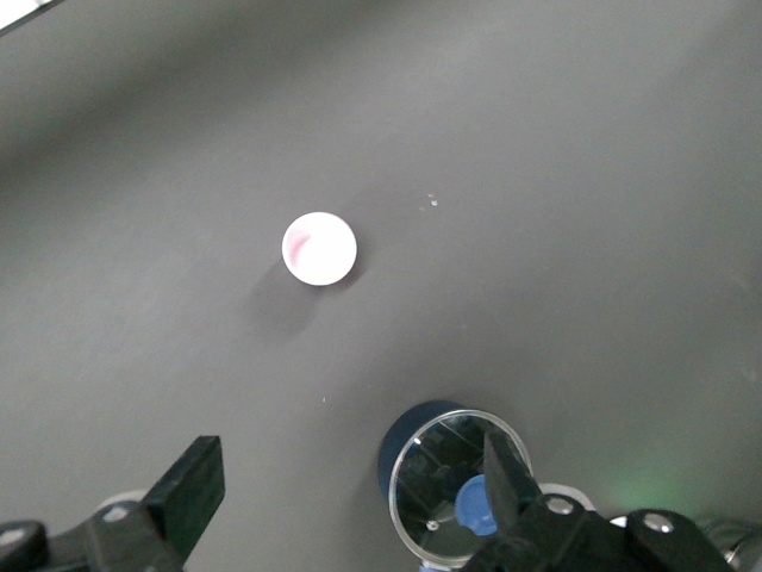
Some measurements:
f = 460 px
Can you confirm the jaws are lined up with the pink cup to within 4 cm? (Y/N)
N
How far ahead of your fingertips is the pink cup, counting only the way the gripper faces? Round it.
About 34 cm.
